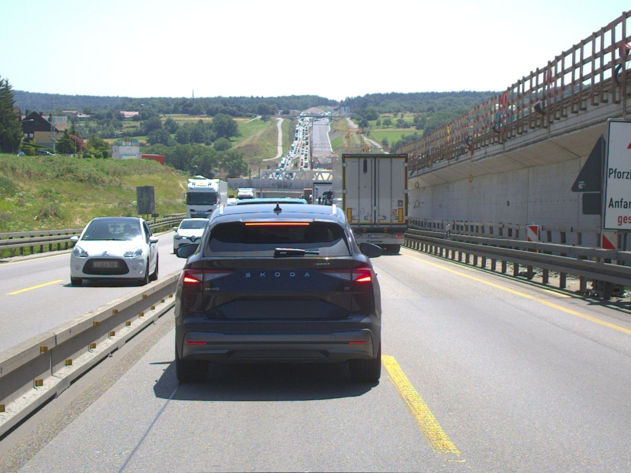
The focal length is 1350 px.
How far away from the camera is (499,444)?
8.96 m

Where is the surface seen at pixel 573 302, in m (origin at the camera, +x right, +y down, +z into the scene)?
(4.44, 1.14, 23.33)

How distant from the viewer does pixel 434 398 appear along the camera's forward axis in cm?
1114

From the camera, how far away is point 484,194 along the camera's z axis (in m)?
72.4

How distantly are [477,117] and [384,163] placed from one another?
520 inches

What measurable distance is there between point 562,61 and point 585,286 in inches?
622

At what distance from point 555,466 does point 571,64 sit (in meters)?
33.5

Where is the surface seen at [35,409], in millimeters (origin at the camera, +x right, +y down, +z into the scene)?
(-2033, 1252, 9805)

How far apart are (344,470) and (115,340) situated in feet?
23.4

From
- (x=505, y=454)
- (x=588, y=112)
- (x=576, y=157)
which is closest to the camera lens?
(x=505, y=454)

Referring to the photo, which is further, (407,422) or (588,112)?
(588,112)

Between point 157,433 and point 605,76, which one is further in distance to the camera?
point 605,76

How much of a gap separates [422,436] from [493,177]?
60426mm

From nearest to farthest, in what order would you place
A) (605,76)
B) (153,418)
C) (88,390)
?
(153,418) < (88,390) < (605,76)

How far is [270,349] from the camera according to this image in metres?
10.9

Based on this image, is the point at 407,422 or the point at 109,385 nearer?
the point at 407,422

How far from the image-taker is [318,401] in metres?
10.9

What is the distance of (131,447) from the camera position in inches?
349

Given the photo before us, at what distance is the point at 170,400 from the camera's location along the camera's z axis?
11.0 m

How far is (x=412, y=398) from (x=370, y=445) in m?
2.32

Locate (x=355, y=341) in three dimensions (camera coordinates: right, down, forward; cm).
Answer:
(33, 84, 1096)

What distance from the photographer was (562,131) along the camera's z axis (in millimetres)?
43252

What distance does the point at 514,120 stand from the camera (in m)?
52.8
